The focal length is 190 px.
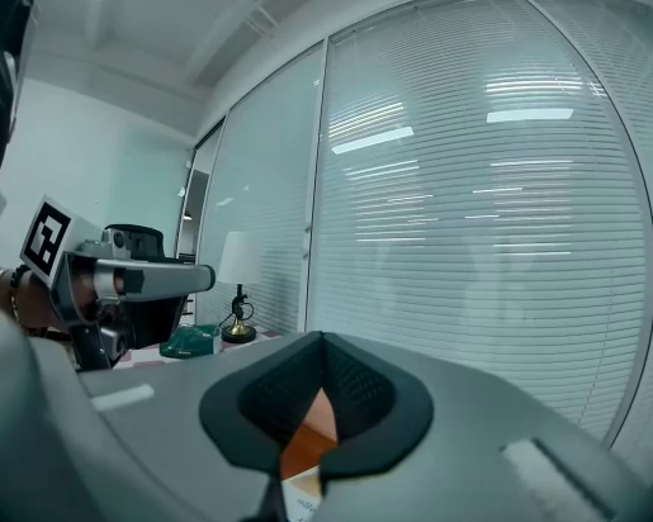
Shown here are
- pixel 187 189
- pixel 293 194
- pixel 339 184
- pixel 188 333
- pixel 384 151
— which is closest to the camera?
pixel 188 333

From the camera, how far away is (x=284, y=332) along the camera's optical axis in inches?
29.96

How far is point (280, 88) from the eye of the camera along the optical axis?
34.99 inches

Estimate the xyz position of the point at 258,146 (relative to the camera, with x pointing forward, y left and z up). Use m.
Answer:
(0.944, 0.398, 0.657)

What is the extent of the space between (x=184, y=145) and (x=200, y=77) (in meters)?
1.097

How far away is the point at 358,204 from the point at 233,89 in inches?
76.72

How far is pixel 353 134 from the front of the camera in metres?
0.617

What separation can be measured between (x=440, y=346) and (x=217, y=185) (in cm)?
154.4

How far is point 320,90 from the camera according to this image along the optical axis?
2.290 feet

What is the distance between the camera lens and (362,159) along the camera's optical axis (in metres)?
0.597

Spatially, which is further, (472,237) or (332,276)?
(332,276)

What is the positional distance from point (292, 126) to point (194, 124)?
7.153 ft

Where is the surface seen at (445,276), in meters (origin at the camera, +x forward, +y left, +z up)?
(0.450, -0.307, -0.046)

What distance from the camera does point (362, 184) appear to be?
23.47 inches

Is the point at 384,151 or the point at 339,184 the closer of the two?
the point at 384,151

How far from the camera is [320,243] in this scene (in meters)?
0.678

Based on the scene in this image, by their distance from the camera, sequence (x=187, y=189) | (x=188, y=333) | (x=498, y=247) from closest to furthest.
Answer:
(x=498, y=247), (x=188, y=333), (x=187, y=189)

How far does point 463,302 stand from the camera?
0.422m

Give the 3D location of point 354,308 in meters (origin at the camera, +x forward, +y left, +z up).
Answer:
(0.596, -0.088, -0.151)

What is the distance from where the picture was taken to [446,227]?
450 millimetres

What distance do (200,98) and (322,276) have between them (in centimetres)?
309.2

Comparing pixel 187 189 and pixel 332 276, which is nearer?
pixel 332 276

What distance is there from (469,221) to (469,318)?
0.809 ft
